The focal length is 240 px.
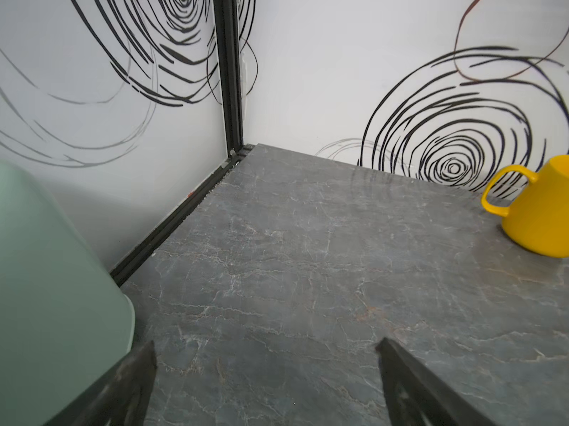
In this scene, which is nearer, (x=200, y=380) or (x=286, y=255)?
(x=200, y=380)

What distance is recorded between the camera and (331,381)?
20.4cm

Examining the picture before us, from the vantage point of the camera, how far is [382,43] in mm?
390

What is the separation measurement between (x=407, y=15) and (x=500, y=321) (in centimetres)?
39.0

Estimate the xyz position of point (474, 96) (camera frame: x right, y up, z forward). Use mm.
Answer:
(288, 167, 391)

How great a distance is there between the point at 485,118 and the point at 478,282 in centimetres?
25.5

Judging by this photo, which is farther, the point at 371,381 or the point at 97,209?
the point at 97,209

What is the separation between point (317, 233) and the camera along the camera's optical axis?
12.79 inches

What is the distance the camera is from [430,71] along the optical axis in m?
0.39

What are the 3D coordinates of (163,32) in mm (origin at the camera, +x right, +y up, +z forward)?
(-166, 230, 314)

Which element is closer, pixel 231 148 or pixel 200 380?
pixel 200 380

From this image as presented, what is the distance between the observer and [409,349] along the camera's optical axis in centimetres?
23.0

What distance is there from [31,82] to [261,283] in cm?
27.9

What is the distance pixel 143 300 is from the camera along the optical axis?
236 millimetres

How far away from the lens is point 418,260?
308 mm

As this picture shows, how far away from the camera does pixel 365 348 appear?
0.23 metres

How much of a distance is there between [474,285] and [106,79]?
472 millimetres

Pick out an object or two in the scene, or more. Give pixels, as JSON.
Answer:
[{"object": "mint toaster", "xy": [18, 276]}, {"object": "yellow mug", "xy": [554, 210]}]
